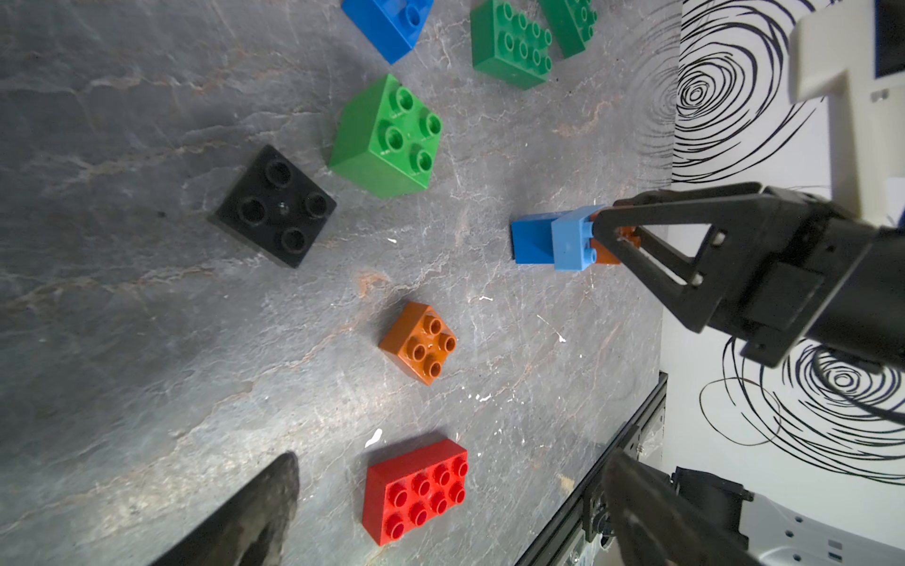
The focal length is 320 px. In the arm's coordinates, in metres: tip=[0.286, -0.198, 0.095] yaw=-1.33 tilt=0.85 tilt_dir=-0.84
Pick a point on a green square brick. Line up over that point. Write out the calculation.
Green square brick: pixel (388, 136)
Going straight down, the gripper lands at: (324, 381)
Error right in the image ≈ 0.010 m
Error up in the image ≈ 0.100 m
Image right, in the arm's axes = (cos(yaw), sin(yaw)) = (cos(-1.33), sin(-1.33)) = (0.238, -0.971)
Image up, in the arm's axes = (-sin(yaw), cos(yaw)) = (0.971, 0.238)
Move = error right × image right + error up × image up = 0.010 × (0.238, -0.971) + 0.100 × (0.971, 0.238) = (0.099, 0.014) m
Goal = tip + move = (0.286, -0.198) + (0.099, 0.014) = (0.385, -0.184) m
Distance to move = √(0.099² + 0.014²) = 0.100 m
Already lined up (within 0.02 m)? 0.100 ≥ 0.02, so no
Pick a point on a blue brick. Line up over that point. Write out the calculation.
Blue brick: pixel (388, 20)
Going straight down, the gripper lands at: (324, 381)
Error right in the image ≈ 0.026 m
Error up in the image ≈ 0.157 m
Image right, in the arm's axes = (cos(yaw), sin(yaw)) = (cos(-1.33), sin(-1.33)) = (0.238, -0.971)
Image up, in the arm's axes = (-sin(yaw), cos(yaw)) = (0.971, 0.238)
Move = error right × image right + error up × image up = 0.026 × (0.238, -0.971) + 0.157 × (0.971, 0.238) = (0.159, 0.012) m
Goal = tip + move = (0.286, -0.198) + (0.159, 0.012) = (0.445, -0.186) m
Distance to move = √(0.159² + 0.012²) = 0.159 m
Already lined up (within 0.02 m)? 0.159 ≥ 0.02, so no
